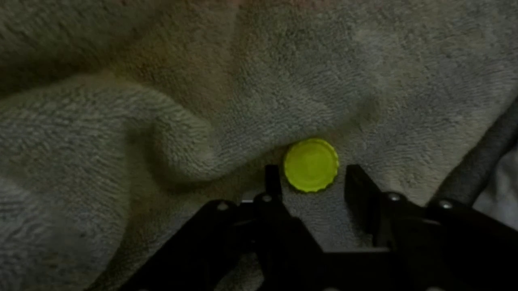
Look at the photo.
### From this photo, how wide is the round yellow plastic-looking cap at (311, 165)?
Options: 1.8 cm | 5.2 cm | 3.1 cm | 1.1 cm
3.1 cm

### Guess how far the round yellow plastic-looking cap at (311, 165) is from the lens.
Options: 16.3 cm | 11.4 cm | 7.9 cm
16.3 cm

